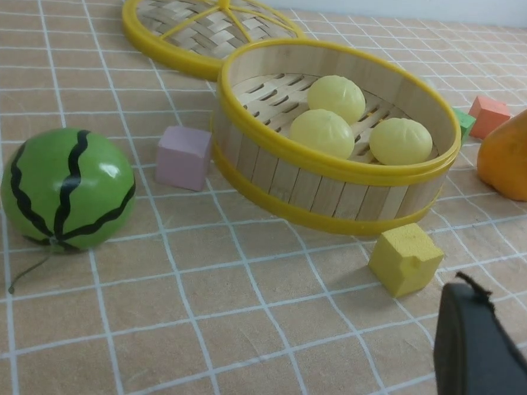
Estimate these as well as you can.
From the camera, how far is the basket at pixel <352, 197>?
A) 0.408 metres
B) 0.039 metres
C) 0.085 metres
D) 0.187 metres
A) 0.408 metres
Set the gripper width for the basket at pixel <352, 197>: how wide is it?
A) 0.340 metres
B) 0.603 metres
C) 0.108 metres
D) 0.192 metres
D) 0.192 metres
